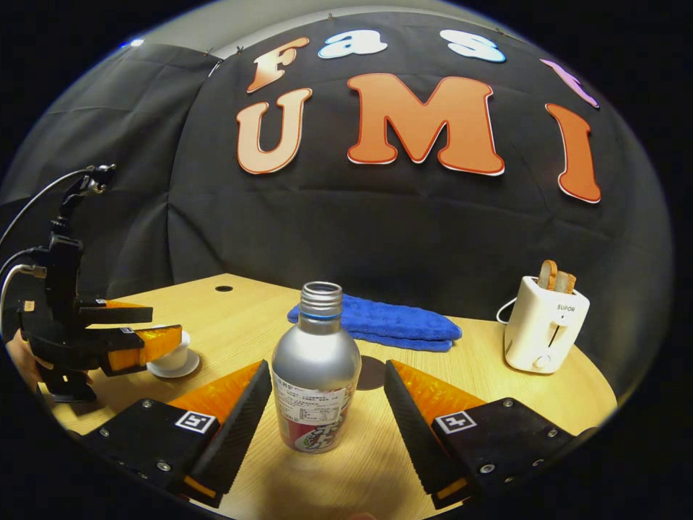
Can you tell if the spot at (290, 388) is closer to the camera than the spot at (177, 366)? yes
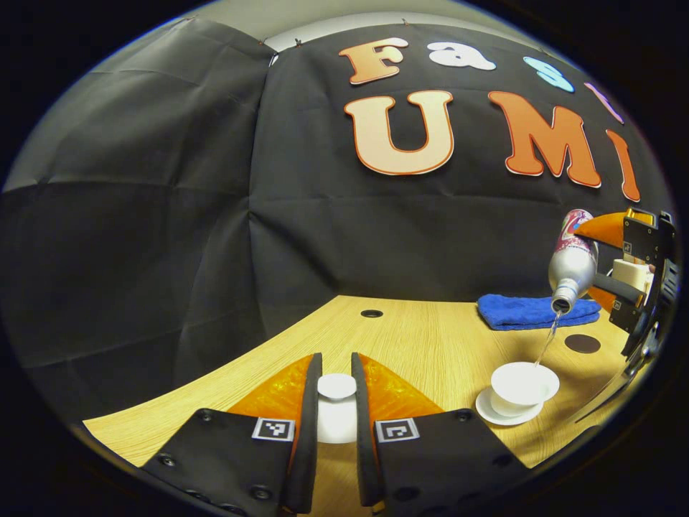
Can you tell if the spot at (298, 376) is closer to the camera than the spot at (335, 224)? yes
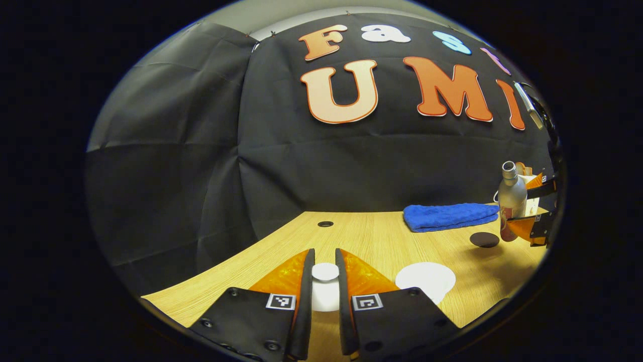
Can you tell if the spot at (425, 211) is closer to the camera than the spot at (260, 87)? yes
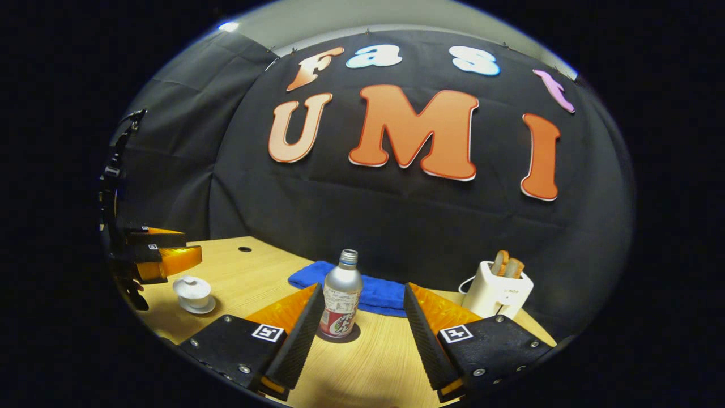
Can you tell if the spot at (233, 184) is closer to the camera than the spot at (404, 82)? no
